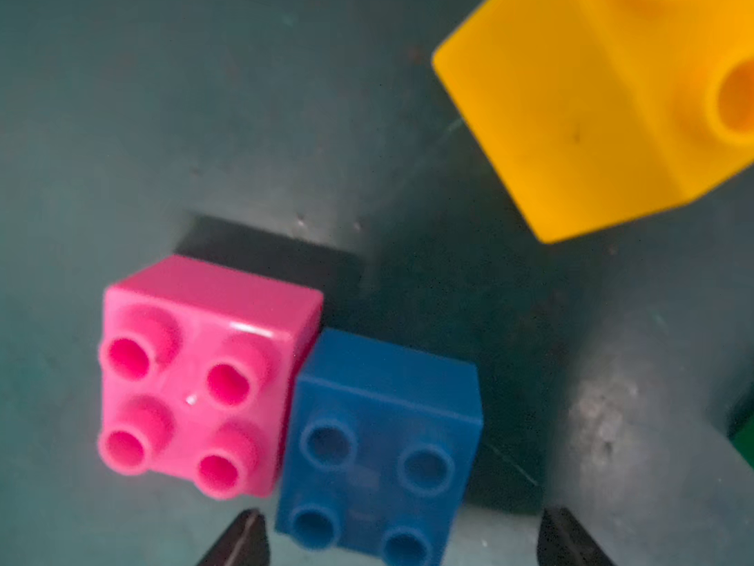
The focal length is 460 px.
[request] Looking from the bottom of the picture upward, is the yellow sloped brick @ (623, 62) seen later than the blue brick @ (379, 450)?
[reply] Yes
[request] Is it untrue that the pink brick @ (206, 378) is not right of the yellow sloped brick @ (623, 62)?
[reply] No
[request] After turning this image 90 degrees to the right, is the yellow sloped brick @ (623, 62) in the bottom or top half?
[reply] Bottom
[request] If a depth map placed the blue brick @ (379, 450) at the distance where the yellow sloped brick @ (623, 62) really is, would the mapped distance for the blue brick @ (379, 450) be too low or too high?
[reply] Too low
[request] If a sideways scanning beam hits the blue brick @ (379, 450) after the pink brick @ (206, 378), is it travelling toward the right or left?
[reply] Right
